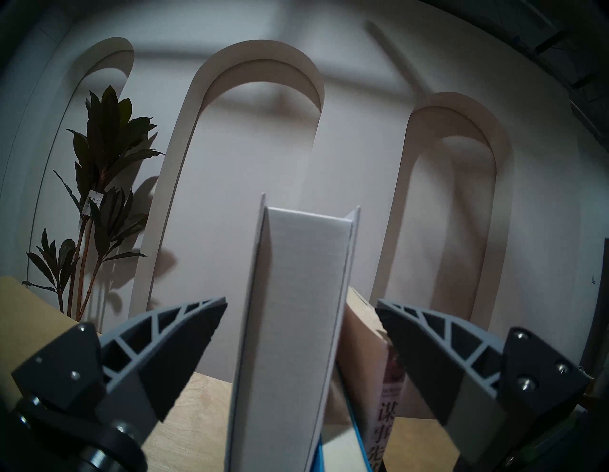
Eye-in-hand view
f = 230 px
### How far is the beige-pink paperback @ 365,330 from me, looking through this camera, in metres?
0.129 metres.

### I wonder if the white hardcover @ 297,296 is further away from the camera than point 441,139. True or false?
False.

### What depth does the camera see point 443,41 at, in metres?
1.290 metres.

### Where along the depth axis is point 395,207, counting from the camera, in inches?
56.4 inches.

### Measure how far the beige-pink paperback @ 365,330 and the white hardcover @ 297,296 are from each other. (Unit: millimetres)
59 millimetres.

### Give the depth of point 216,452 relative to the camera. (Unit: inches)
9.7 inches.

